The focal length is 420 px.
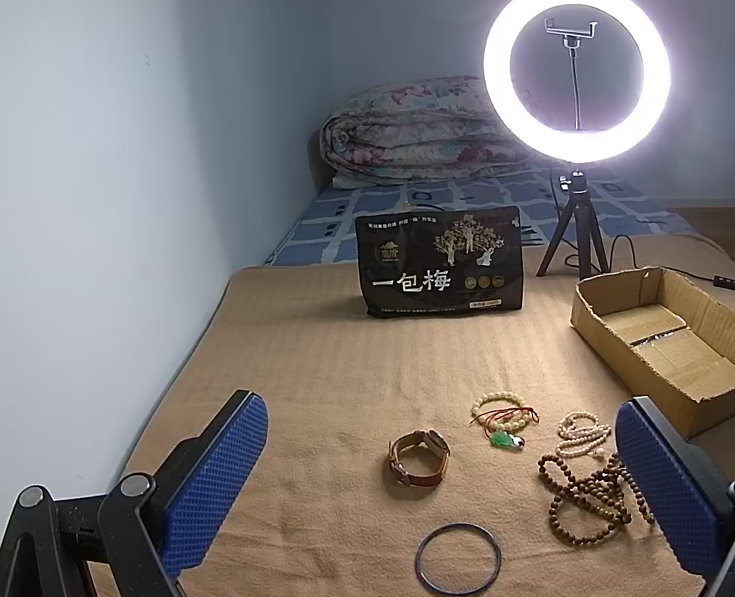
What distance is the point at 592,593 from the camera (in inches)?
9.33

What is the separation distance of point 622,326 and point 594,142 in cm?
26.0

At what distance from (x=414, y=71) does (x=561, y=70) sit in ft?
4.202

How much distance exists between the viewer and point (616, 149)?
1.606 ft

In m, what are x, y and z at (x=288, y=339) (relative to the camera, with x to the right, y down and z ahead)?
(-0.117, 0.060, 0.623)

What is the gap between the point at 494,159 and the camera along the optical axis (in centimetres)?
128.9

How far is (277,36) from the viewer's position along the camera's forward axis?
0.977 m

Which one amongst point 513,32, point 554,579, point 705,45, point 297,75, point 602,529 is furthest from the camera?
point 705,45

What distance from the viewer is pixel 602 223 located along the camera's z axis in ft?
2.830

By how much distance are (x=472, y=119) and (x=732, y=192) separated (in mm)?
1689

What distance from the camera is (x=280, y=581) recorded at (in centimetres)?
30.2

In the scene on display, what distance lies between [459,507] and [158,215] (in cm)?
54.6

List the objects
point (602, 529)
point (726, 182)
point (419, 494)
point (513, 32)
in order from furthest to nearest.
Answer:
point (726, 182)
point (513, 32)
point (419, 494)
point (602, 529)

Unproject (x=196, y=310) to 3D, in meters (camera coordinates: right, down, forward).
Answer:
(-0.288, 0.023, 0.672)

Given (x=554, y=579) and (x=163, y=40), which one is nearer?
(x=554, y=579)

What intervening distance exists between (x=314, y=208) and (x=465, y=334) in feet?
2.661

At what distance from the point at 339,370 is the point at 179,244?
1.078 feet

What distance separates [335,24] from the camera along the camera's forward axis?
1513mm

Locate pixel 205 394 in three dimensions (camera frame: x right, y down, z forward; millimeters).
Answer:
(-219, 128, 531)

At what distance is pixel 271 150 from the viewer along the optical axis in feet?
3.283

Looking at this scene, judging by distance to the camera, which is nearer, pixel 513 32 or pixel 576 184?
pixel 513 32

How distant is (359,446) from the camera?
42.6 centimetres

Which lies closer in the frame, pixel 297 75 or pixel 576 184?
pixel 576 184
